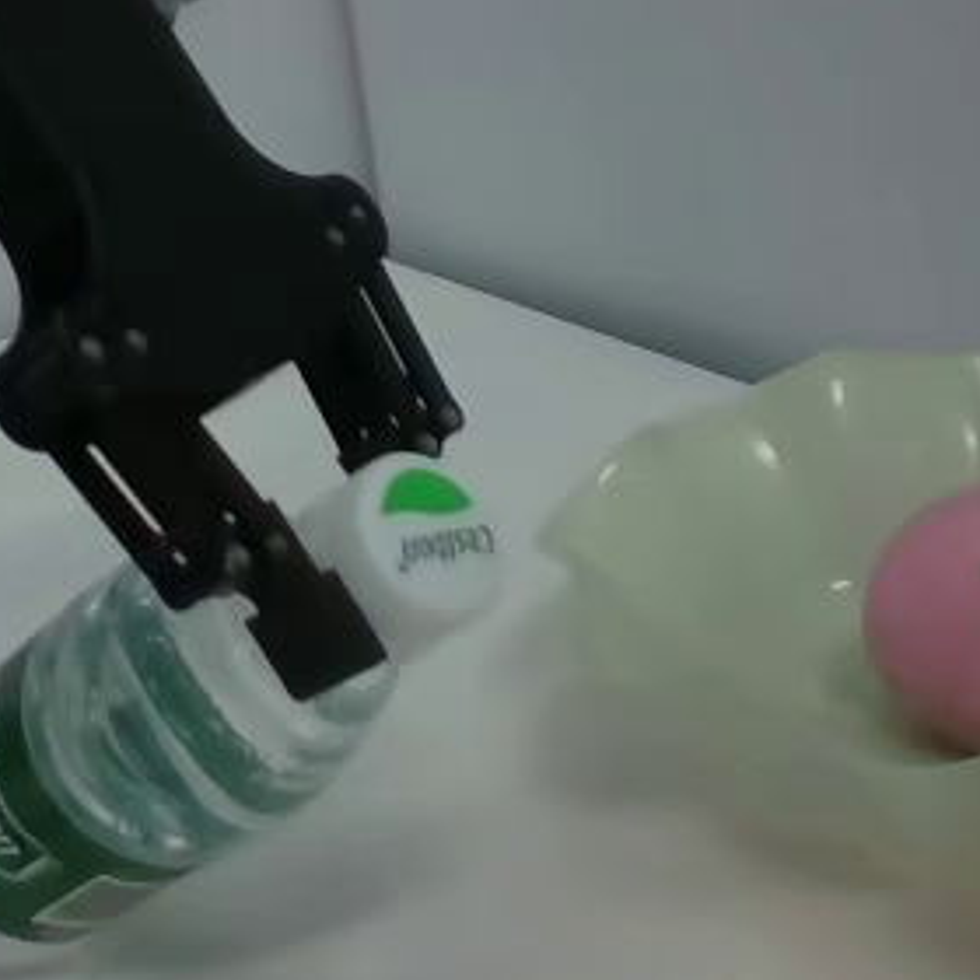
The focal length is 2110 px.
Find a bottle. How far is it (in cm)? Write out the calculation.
Location: (131, 740)
Opposite edges: (110, 580), (264, 826)
Size in the image = √((264 − 110)² + (826 − 580)²) = 290 px
Real size ≈ 5.6 cm
Distance from the camera = focal length × real size / size in the image = 2110 × 5.6 / 290 = 40.7 cm
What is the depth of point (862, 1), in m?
0.652
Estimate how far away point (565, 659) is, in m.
0.576
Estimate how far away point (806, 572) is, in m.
0.561
